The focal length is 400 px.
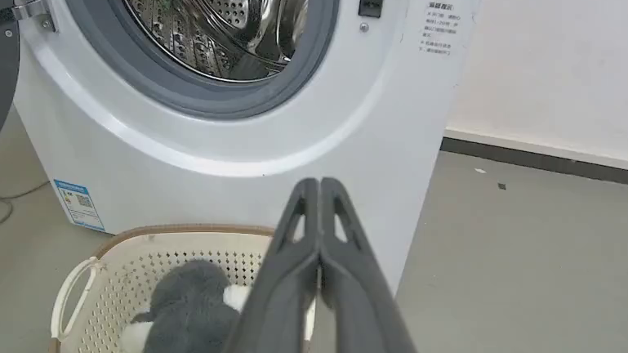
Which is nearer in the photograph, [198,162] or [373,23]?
[373,23]

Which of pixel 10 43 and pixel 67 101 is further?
pixel 67 101

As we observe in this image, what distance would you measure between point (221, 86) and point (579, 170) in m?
0.885

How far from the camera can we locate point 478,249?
0.792m

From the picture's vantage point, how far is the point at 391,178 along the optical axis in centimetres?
48.6

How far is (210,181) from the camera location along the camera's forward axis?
57.4 centimetres

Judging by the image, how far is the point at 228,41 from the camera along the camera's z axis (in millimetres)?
853

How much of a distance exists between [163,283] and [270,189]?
21.6 centimetres

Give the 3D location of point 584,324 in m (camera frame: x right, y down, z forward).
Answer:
(0.456, 0.251, 0.669)

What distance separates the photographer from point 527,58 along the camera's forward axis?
842 millimetres

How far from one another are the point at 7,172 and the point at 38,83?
0.511m

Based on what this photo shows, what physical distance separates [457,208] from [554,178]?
0.982ft

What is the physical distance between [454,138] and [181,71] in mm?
681

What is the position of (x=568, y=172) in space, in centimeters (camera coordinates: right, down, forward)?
(62.5, -0.9, 97.4)

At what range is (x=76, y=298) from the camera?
0.666 meters

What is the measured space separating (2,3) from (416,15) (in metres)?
0.461

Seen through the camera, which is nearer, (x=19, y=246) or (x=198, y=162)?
(x=198, y=162)

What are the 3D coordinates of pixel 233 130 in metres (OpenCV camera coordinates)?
(-0.106, -0.061, 0.528)

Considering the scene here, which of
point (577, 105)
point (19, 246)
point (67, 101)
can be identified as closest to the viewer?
point (67, 101)

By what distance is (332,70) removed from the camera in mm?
442

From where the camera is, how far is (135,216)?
0.674 meters

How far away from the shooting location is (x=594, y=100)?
85.8 centimetres

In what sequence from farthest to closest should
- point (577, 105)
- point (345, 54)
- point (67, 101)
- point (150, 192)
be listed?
point (577, 105), point (150, 192), point (67, 101), point (345, 54)
